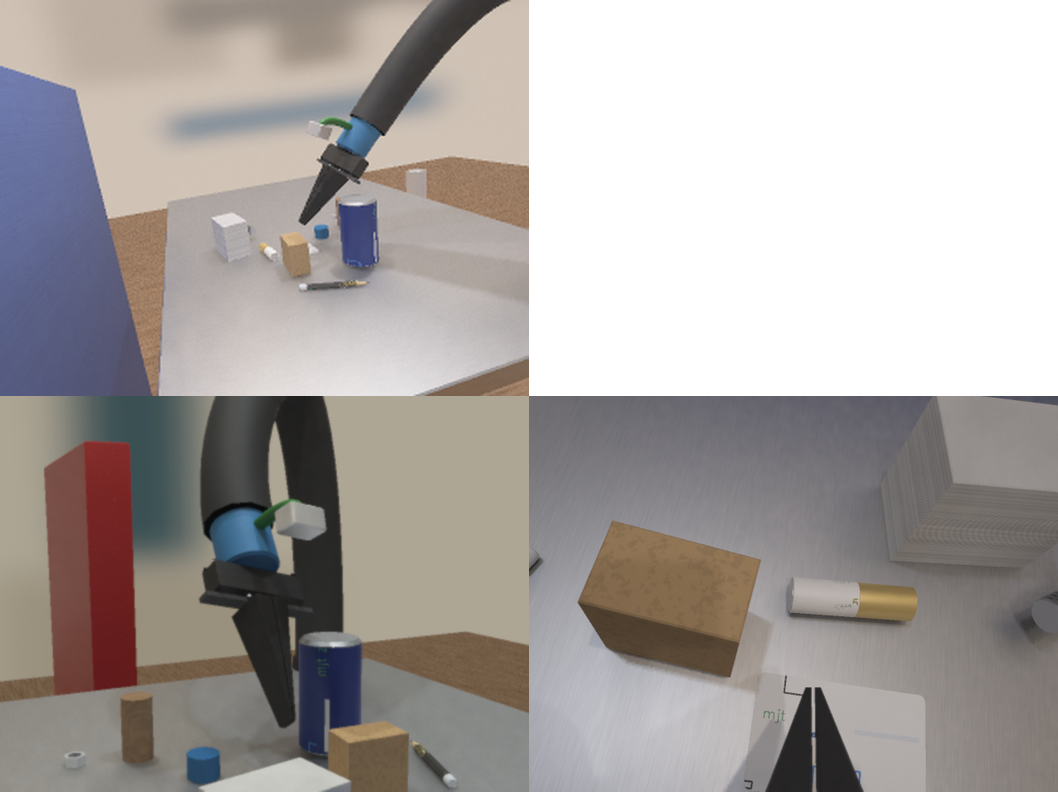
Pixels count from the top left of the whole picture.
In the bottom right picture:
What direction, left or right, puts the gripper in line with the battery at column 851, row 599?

With the gripper as reference, the battery at column 851, row 599 sits to the right.

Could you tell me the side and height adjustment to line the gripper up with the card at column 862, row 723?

The in-plane displacement between the gripper axis and the card at column 862, row 723 amounts to 2.5 cm right and 3.8 cm down.

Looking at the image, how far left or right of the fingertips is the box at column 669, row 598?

Lining my fingers up with the box at column 669, row 598 takes a sideways move of 5.4 cm left.

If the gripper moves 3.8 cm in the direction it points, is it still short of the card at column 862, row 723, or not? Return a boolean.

True

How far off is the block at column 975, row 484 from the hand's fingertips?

Measured from the fingertips, the block at column 975, row 484 is 11.9 cm away.

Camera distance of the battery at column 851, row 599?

The battery at column 851, row 599 is at a depth of 23.9 cm.

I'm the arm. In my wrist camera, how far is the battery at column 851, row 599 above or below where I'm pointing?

Viewed through the wrist-mounted camera, the battery at column 851, row 599 is displaced vertically from the gripper's boresight by 1.9 cm up.

